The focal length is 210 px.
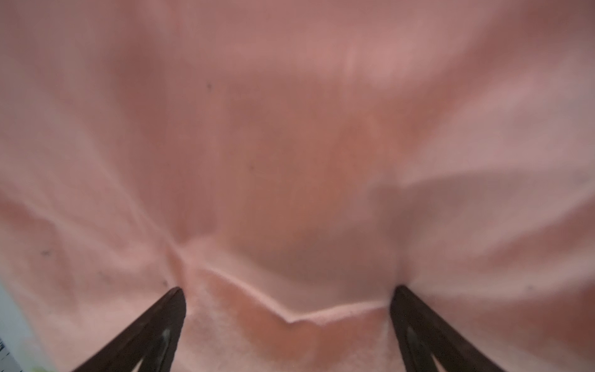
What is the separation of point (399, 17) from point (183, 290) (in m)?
0.144

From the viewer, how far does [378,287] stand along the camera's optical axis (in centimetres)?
9.9

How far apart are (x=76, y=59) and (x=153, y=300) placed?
0.119m

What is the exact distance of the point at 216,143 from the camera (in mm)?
85

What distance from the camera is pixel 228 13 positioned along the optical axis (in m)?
0.064

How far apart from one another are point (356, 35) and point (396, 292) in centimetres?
9.4

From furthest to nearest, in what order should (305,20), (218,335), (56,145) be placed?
(218,335)
(56,145)
(305,20)

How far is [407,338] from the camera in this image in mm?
88

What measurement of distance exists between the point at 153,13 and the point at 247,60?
3.4cm

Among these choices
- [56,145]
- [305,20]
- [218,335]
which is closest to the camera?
[305,20]

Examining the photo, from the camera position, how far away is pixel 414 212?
0.285ft

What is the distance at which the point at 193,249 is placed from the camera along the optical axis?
10.8 centimetres

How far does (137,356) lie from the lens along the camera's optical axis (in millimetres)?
67

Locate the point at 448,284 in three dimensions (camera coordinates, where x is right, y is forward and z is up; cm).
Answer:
(6.4, 9.4, -3.9)

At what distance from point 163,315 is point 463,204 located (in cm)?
12.0

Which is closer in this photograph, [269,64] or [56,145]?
[269,64]

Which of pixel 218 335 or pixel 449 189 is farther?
pixel 218 335

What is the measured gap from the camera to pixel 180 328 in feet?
0.305

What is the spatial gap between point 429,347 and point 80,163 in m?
0.159

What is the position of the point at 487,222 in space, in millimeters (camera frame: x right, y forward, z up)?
(72, 84, -13)

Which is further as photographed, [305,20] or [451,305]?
[451,305]

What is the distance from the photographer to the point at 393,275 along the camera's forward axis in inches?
3.79

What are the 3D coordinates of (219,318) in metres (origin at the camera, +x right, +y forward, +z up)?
(-0.042, 0.115, -0.067)
